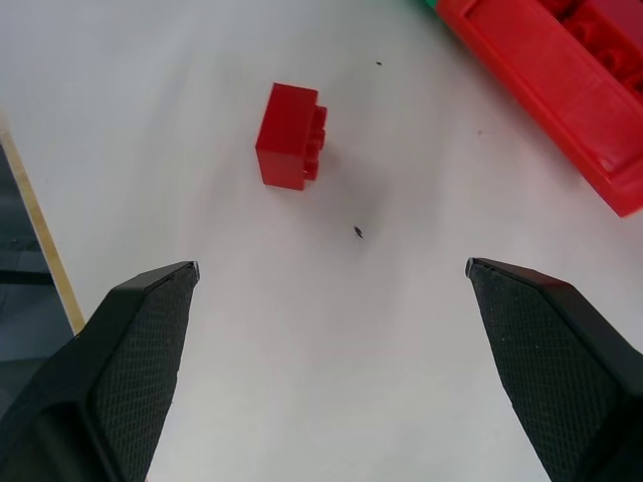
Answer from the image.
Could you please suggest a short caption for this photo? A gripper reaches over a pale tabletop towards a lone toy brick.
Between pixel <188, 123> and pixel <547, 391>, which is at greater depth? Probably pixel <188, 123>.
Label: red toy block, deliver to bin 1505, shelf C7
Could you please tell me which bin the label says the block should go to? The label says it should go to bin 1505.
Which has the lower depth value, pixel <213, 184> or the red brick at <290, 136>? I'd say the red brick at <290, 136>.
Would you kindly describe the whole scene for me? The view looks down on a whitish surface with a small red studded block near the upper middle and part of a larger red object, with more red studded pieces in it, at the top right. Two dark, textured gripper fingers come in from the lower corners, and a few tiny dark specks are scattered about. A tan edge of the surface runs down the left side, with a darker area beyond it.
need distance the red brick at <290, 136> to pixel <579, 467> Close to 13.0 centimetres.
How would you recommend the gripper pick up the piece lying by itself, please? Line the two jaws up with its smooth, flat opposite sides and close them gently, so that the studs don't get in the way.
